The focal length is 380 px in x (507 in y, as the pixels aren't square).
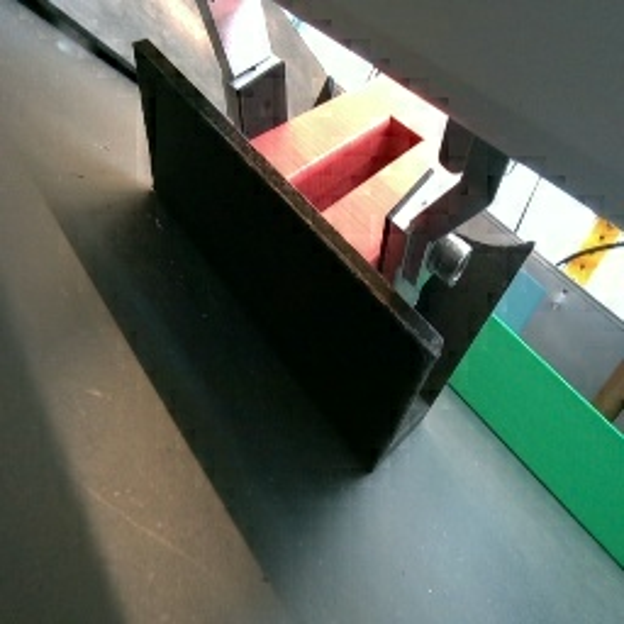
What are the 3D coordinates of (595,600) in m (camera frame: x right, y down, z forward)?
(0.123, 0.092, 0.160)

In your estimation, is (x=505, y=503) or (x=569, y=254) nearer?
(x=505, y=503)

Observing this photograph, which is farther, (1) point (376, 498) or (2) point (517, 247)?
(2) point (517, 247)

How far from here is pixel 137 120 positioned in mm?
223

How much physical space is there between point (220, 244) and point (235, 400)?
0.161ft

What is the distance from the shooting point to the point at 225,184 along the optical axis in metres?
0.11

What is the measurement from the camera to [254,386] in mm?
102

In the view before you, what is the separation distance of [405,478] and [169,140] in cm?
11.4

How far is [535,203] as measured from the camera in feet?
2.07

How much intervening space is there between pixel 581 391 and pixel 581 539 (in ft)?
1.13

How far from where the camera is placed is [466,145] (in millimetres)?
93

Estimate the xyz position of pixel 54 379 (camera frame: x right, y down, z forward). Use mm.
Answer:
(-41, 8, 62)

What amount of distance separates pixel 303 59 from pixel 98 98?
0.45m

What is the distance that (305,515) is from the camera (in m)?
0.08

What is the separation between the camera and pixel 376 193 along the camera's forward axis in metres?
0.13

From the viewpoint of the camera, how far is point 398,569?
0.09 m

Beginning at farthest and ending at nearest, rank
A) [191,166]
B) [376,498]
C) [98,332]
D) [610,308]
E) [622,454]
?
1. [610,308]
2. [622,454]
3. [191,166]
4. [376,498]
5. [98,332]

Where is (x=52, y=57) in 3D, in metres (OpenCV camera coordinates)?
(-0.132, -0.100, 0.196)

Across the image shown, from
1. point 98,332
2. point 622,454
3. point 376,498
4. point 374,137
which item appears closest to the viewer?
point 98,332

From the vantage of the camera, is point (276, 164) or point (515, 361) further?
point (515, 361)

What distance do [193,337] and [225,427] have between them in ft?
0.08

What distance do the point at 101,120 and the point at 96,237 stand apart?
9.9 centimetres

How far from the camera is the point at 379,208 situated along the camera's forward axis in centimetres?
12.2
